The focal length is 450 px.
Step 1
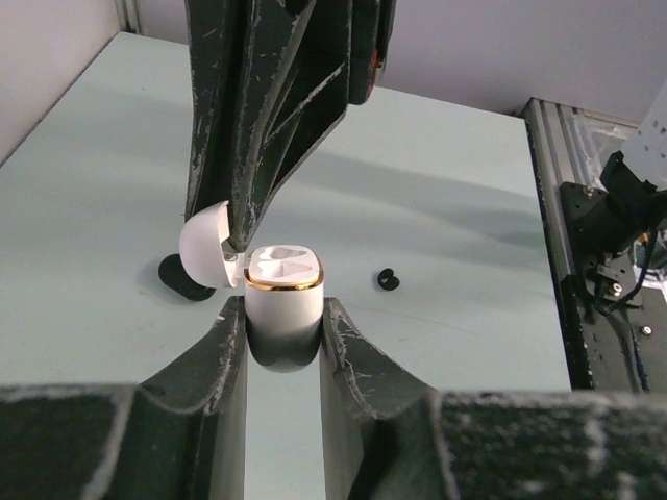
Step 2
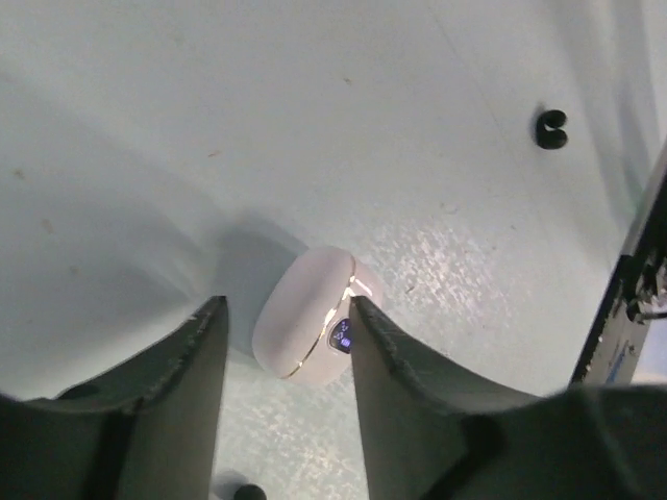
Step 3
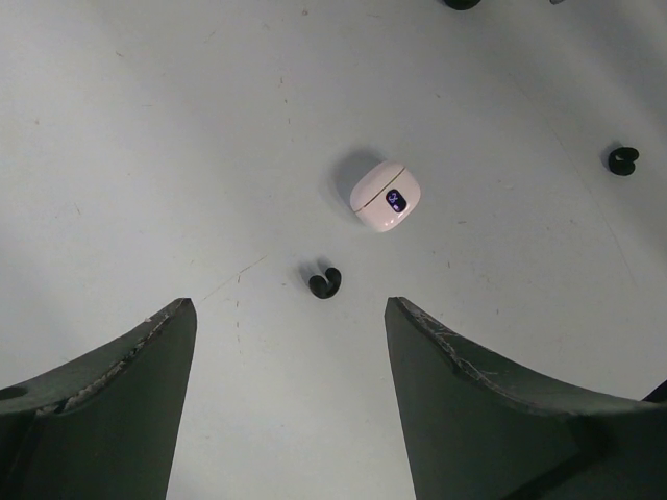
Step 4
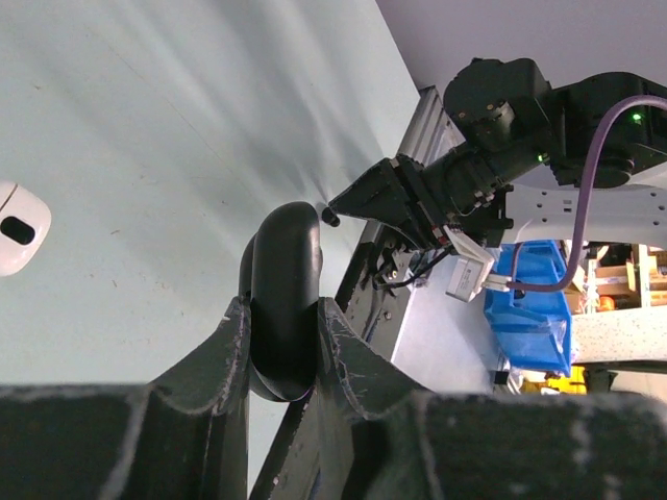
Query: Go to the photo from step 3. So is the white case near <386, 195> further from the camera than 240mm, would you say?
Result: yes
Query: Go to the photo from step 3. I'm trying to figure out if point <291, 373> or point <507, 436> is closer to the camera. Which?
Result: point <507, 436>
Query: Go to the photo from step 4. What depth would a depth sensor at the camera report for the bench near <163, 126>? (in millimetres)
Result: approximately 357mm
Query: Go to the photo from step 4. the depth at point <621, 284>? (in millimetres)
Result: approximately 3964mm
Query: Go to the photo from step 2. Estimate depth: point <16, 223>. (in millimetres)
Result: approximately 113mm
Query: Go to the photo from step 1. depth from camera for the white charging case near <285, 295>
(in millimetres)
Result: approximately 117mm
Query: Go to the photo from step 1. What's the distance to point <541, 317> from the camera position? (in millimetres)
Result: approximately 546mm
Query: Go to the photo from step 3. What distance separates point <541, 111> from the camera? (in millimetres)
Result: approximately 409mm
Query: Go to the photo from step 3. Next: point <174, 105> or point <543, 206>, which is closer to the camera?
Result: point <174, 105>
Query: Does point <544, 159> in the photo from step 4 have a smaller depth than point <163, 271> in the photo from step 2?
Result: no
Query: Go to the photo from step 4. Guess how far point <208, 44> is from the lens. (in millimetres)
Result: approximately 404mm
